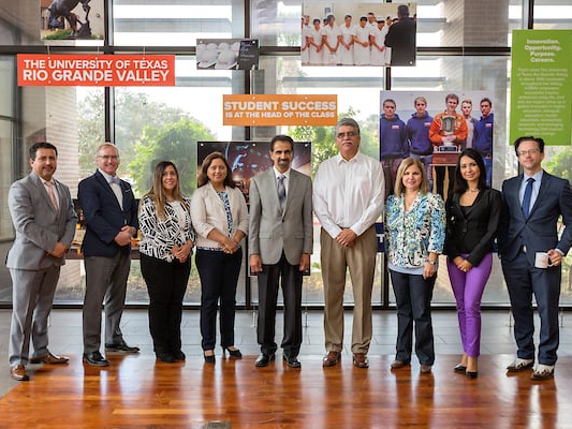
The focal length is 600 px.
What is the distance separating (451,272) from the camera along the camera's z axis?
14.6 ft

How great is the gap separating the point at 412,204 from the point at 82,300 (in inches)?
168

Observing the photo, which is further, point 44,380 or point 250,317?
point 250,317

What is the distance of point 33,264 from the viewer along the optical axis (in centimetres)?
435

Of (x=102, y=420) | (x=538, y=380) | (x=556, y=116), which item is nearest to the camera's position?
(x=102, y=420)

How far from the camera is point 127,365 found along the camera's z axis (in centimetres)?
467

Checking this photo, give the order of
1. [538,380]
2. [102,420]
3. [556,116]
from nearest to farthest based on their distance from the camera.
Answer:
[102,420]
[538,380]
[556,116]

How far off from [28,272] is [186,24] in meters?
3.58

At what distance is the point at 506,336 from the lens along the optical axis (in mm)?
5623

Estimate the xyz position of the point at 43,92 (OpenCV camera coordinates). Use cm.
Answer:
(-276, -138, 680)

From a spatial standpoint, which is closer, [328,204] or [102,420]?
[102,420]

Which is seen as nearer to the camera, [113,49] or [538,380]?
[538,380]

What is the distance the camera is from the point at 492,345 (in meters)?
5.27

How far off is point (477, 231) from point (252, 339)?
229 cm

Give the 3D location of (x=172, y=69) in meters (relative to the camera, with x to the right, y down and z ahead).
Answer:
(-1.22, -1.56, 6.43)

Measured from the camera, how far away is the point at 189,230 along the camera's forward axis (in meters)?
4.69

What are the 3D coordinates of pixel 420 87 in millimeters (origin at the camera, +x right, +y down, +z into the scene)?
(1521, -1442, 6763)

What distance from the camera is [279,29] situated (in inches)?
265

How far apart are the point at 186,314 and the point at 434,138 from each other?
327cm

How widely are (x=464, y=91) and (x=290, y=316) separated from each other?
3173mm

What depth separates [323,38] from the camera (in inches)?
250

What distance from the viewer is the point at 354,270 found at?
464 centimetres

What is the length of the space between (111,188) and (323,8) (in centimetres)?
314
